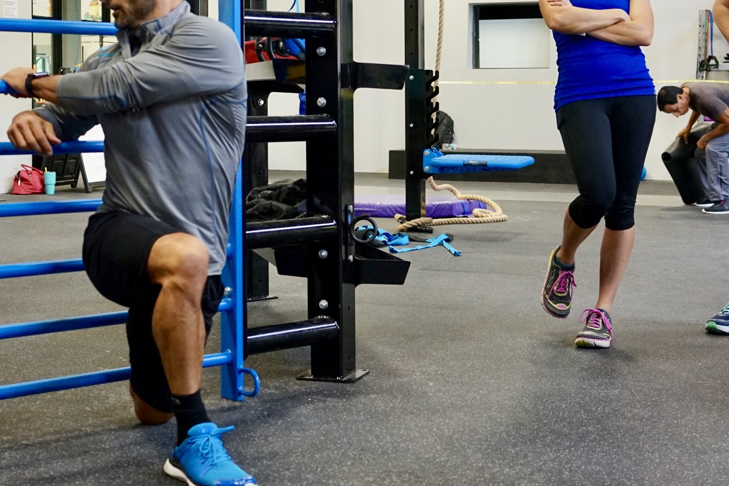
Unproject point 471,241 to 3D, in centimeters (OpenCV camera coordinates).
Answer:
(62, -1, 581)

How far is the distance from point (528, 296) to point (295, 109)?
8.14 metres

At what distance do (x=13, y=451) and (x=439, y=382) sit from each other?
1.14m

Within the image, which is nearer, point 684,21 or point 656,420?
point 656,420

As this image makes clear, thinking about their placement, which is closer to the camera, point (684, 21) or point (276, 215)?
point (276, 215)

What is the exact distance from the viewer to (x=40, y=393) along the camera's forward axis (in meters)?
2.38

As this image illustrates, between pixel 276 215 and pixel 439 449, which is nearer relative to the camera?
pixel 439 449

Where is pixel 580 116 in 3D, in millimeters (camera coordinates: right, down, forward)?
(671, -395, 3092)

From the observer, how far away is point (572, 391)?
2.70 meters

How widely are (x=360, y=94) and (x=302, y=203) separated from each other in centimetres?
793

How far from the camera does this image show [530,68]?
10988mm

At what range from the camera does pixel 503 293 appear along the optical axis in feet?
13.6

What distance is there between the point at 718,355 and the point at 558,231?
320 cm

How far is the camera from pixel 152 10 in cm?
206

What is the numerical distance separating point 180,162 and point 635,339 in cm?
187

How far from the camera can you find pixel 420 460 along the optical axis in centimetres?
215

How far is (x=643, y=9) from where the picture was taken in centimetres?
311

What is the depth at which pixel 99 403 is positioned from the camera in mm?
2571

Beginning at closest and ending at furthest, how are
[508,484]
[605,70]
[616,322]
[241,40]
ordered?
[508,484]
[241,40]
[605,70]
[616,322]

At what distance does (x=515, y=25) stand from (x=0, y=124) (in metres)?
5.72

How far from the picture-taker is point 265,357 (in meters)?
3.07

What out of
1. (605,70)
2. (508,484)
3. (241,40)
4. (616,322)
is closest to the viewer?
(508,484)

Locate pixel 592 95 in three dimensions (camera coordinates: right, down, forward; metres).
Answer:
(0.71, -0.46, 3.09)
